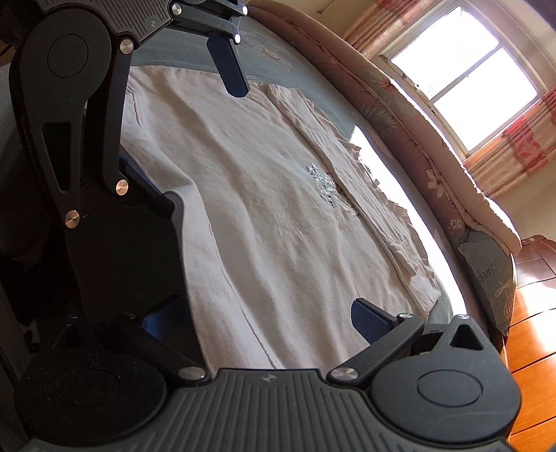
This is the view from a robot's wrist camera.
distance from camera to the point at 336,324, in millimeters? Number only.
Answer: 216
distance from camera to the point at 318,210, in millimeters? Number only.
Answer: 284
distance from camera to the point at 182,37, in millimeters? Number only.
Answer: 356
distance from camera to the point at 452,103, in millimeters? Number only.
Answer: 1840
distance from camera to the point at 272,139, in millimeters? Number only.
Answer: 319
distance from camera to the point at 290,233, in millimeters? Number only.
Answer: 241
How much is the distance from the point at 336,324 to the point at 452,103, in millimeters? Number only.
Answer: 2812
